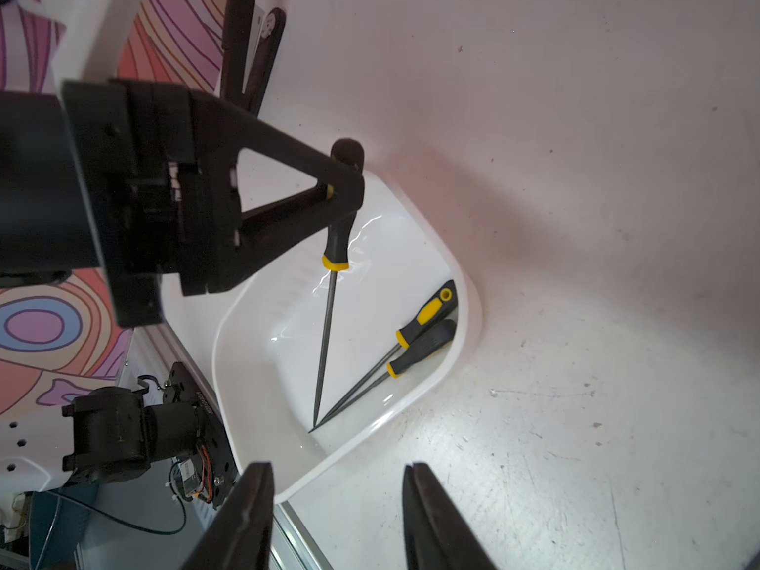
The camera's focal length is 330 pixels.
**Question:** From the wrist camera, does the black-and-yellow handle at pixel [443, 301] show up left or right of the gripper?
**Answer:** Right.

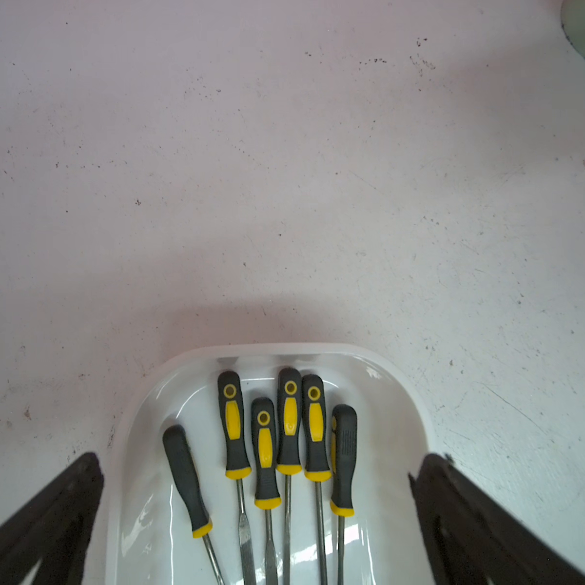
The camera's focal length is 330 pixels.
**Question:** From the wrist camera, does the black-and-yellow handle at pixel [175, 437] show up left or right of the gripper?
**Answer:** Left.

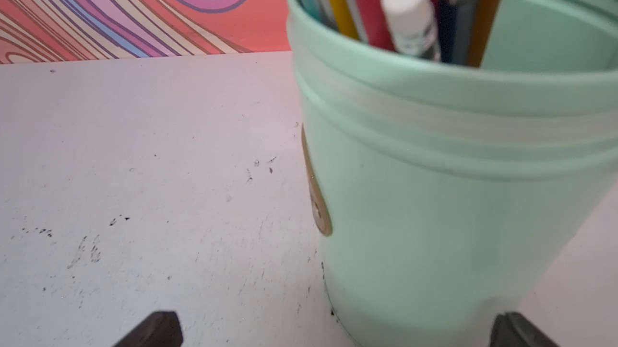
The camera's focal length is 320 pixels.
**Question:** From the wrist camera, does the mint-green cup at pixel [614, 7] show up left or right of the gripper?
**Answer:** Right.

